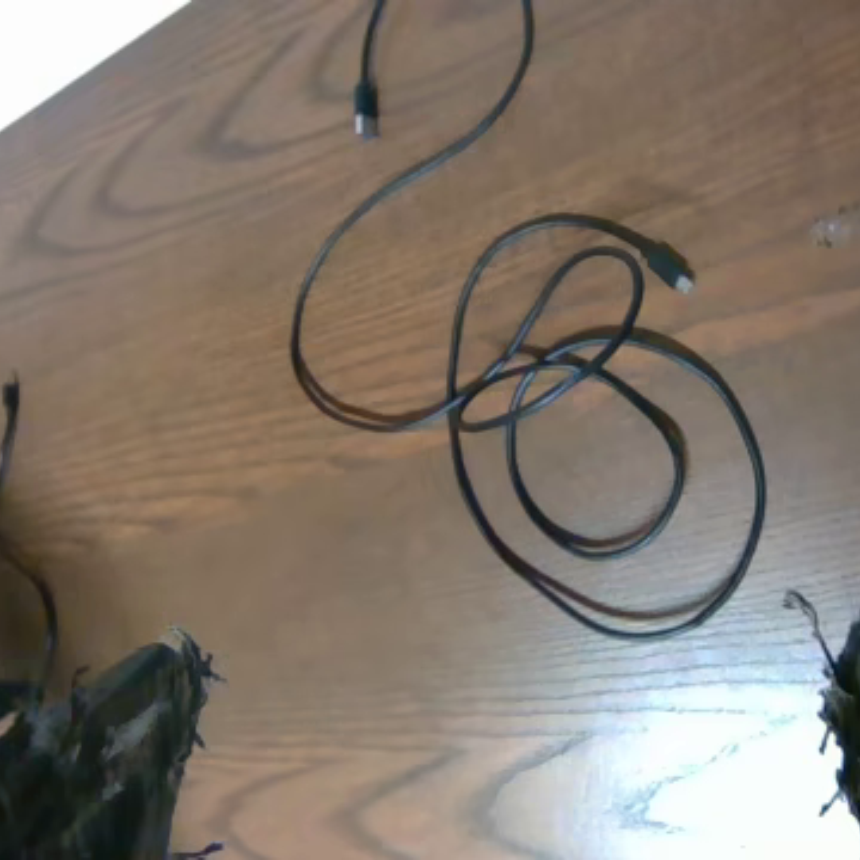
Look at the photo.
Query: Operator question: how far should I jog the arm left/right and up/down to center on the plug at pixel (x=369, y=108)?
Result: left: 3.0 in / up: 2.0 in
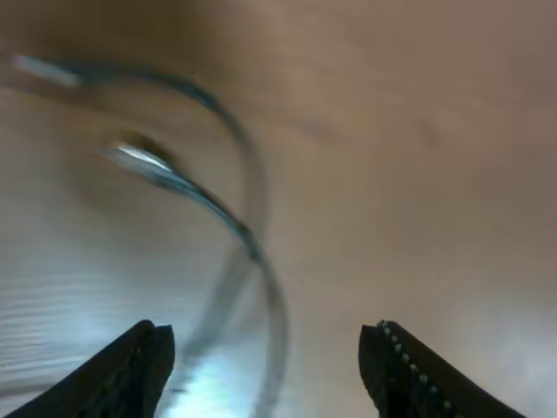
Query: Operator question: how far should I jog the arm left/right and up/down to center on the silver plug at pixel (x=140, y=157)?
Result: left: 2.6 in / up: 0.4 in
